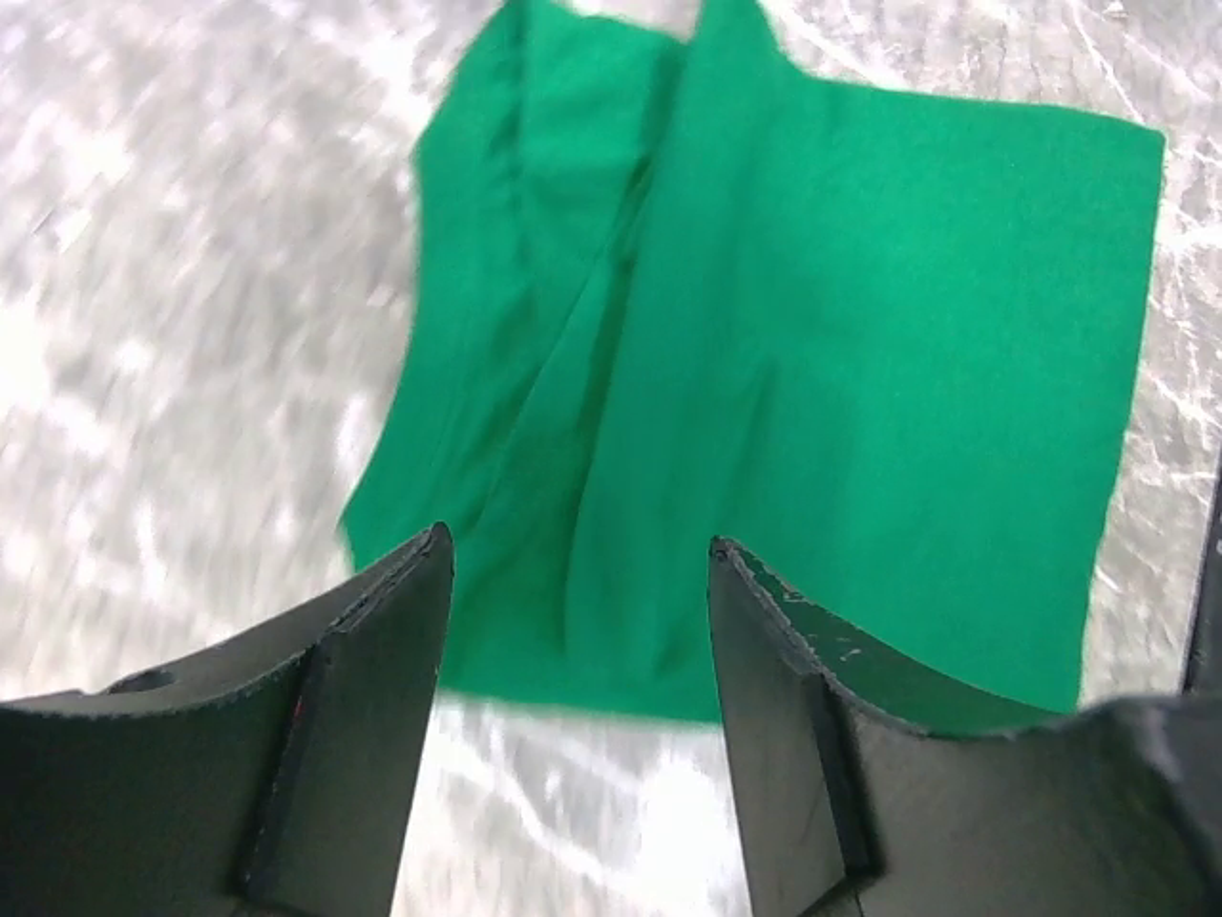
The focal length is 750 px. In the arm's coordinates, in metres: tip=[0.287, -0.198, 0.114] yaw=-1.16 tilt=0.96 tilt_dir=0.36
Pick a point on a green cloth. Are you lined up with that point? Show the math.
Green cloth: at (770, 306)
Spot straight below the gripper: (572, 541)
Offset right in the picture ≈ 0.060 m
Offset up in the picture ≈ 0.074 m
Picture right, in the arm's axes = (cos(yaw), sin(yaw)) = (cos(-1.16), sin(-1.16)) = (0.399, -0.917)
Picture up, in the arm's axes = (-sin(yaw), cos(yaw)) = (0.917, 0.399)
Move = offset right × picture right + offset up × picture up = 0.060 × (0.399, -0.917) + 0.074 × (0.917, 0.399) = (0.092, -0.025) m
New position = tip + move = (0.287, -0.198) + (0.092, -0.025) = (0.379, -0.223) m
Distance to move = √(0.092² + (-0.025)²) = 0.095 m
Lined up (within 0.02 m)? 0.095 ≥ 0.02, so no
